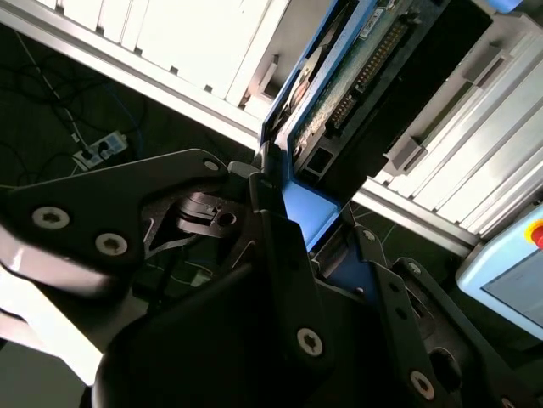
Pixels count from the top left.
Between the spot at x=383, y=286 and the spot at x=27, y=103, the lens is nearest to the spot at x=383, y=286.
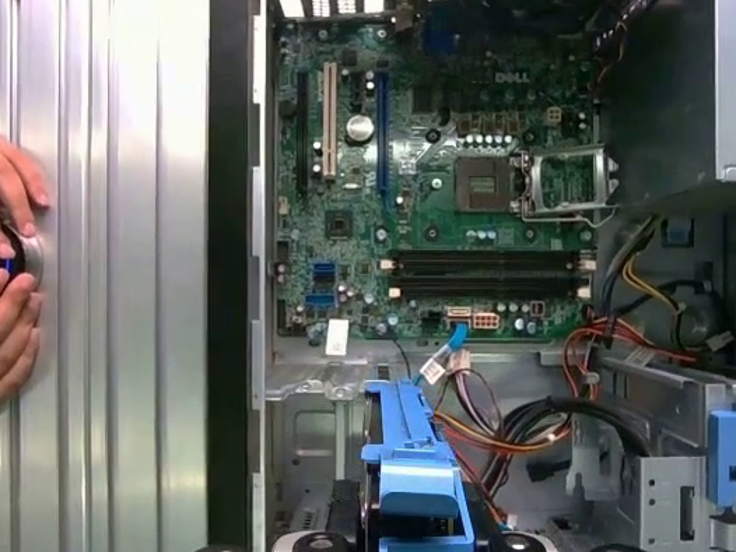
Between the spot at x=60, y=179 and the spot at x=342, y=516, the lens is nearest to the spot at x=342, y=516.
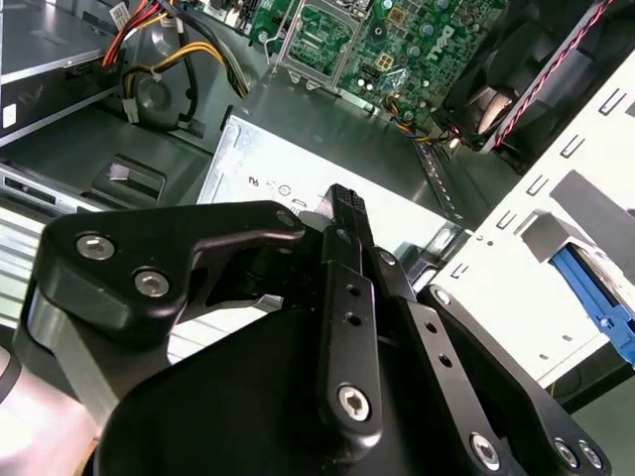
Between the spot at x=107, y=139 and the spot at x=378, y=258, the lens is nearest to the spot at x=378, y=258.
